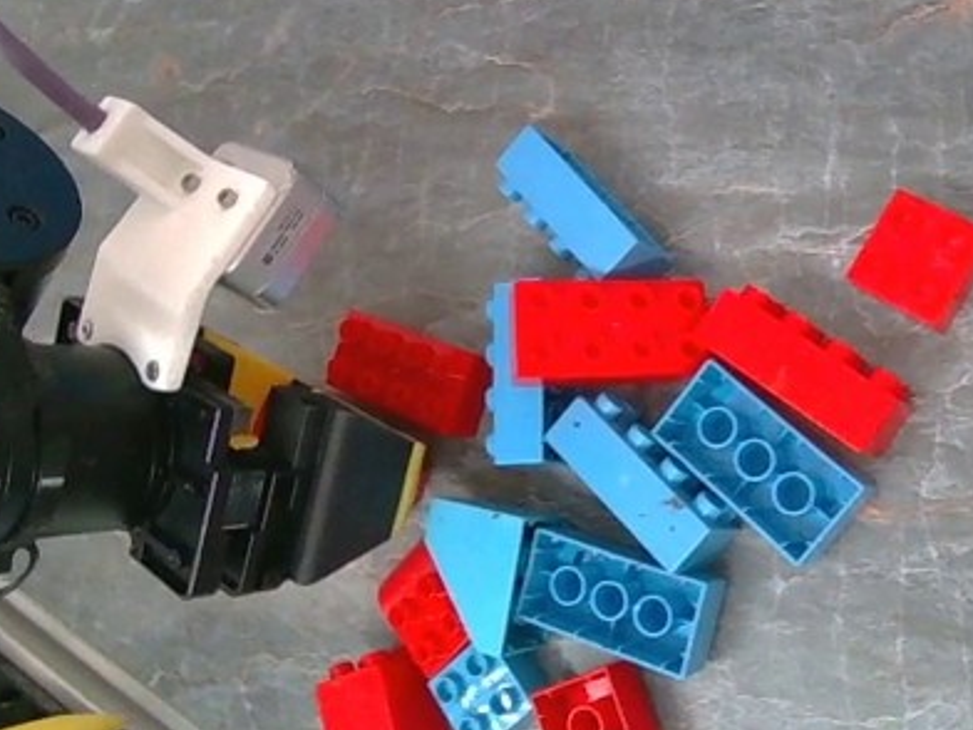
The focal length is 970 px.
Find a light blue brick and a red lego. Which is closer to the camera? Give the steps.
Light blue brick: pixel (584, 222), depth: about 32.6 cm
Red lego: pixel (922, 259), depth: about 28.8 cm
Compare the depths: 28.8 < 32.6
Closer: red lego
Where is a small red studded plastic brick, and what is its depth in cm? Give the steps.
Pixel: (584, 333)
Edge pixels: (515, 333), (693, 330)
Apparent span = sqrt((693 - 515)^2 + (333 - 330)^2) = 178 px
Real span: about 5.8 cm
Distance from the camera = focal length * real span / apparent span = 970 * 5.8 / 178 = 31.6 cm
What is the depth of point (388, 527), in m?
0.329
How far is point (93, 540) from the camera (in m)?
0.463
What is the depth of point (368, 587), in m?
0.388
